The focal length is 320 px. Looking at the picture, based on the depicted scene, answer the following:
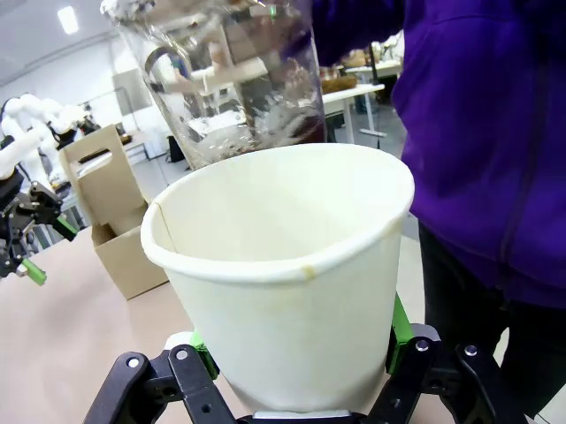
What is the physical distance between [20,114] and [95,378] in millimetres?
2072

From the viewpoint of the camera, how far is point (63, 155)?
37.6 centimetres

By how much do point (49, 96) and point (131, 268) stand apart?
628.0 cm

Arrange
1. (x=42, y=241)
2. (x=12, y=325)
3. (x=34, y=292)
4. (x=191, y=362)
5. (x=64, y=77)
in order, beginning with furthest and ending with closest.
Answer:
(x=64, y=77) → (x=42, y=241) → (x=34, y=292) → (x=12, y=325) → (x=191, y=362)

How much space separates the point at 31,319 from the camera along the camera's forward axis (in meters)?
0.407

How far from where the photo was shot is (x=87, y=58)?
4694 millimetres

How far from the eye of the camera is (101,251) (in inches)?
14.61

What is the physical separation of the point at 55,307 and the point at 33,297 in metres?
0.109

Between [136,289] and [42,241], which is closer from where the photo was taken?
[136,289]

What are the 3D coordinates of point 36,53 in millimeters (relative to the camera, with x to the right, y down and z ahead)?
(-4346, -2931, 3921)

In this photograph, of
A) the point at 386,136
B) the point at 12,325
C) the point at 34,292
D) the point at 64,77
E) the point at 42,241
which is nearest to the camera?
the point at 12,325

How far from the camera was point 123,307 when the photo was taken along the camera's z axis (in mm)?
395

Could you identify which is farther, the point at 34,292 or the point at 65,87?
the point at 65,87

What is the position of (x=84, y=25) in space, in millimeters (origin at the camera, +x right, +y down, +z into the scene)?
(-3369, -3300, 4011)

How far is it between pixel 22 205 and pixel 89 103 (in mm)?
6094

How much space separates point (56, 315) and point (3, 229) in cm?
18.2

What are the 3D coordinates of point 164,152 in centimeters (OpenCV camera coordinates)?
(-212.9, -120.0, 545.0)

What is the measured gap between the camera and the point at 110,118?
5297 millimetres

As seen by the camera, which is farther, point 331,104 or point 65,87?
point 65,87

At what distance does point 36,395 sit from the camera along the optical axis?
10.35 inches

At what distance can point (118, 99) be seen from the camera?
17.338ft

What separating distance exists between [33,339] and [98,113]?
19.989 ft

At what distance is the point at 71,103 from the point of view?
4813mm
